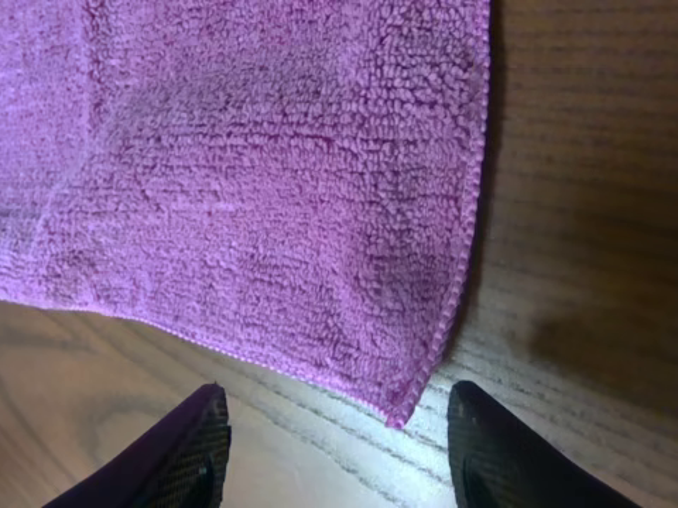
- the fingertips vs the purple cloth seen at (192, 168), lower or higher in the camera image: Lower.
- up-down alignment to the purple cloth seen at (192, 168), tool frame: Up 3.8 cm.
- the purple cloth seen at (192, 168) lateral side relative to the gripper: Left.
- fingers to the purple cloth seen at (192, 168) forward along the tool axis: 5.8 cm.
